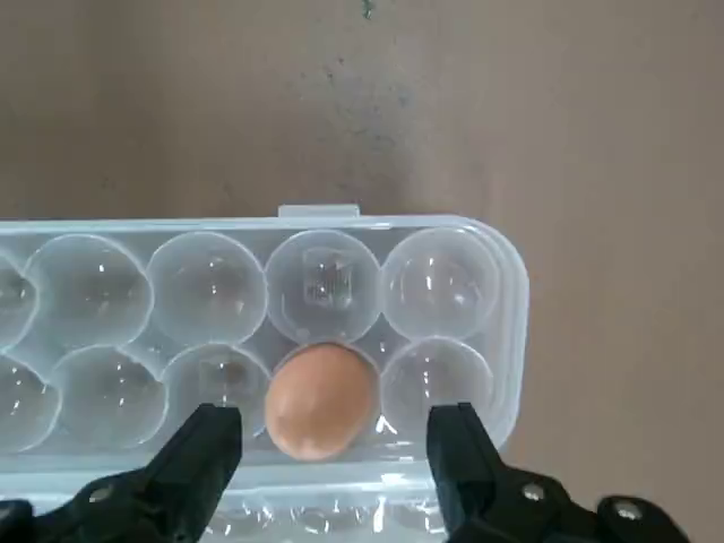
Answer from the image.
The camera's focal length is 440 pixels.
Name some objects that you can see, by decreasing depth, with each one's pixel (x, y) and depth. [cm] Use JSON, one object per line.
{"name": "clear plastic egg carton", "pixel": [112, 333], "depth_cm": 18.6}
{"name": "brown egg", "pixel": [325, 395], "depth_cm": 17.2}

